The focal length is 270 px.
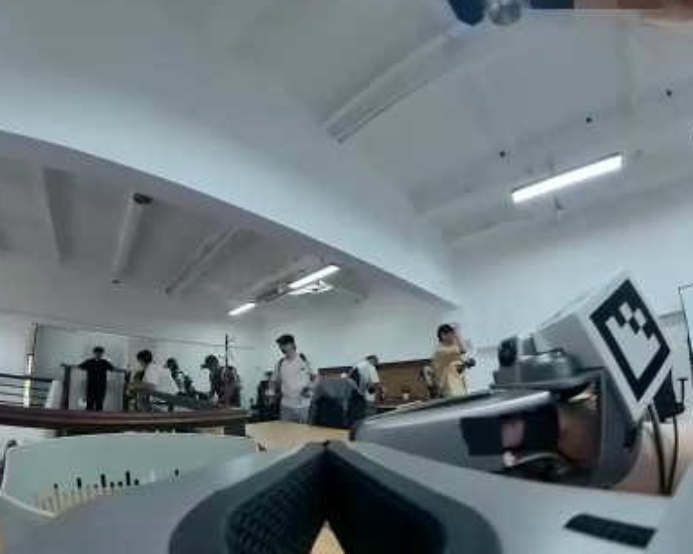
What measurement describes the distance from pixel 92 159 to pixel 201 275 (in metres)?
4.801

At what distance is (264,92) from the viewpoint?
2.003 m

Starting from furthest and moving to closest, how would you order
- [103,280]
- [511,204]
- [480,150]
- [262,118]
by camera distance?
[103,280] > [511,204] > [480,150] > [262,118]

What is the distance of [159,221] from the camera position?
12.234 feet

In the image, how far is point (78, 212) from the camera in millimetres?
3232

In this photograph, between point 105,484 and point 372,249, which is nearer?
point 105,484

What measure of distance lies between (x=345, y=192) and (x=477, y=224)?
2.370 m

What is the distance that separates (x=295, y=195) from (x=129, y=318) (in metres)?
5.707

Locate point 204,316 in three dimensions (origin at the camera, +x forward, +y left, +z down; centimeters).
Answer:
(584.5, 332.3, 87.3)

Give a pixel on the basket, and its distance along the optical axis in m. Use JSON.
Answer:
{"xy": [118, 468], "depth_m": 0.270}

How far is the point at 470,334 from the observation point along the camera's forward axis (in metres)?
3.917

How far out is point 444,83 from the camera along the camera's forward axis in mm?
2162

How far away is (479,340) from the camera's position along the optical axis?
382.3 cm

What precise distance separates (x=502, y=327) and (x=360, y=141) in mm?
3134

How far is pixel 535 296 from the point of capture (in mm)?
3501

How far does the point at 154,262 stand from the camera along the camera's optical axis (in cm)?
485.2

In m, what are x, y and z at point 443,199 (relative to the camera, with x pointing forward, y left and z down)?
(3.413, -1.229, -1.006)

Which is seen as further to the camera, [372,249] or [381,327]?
[381,327]
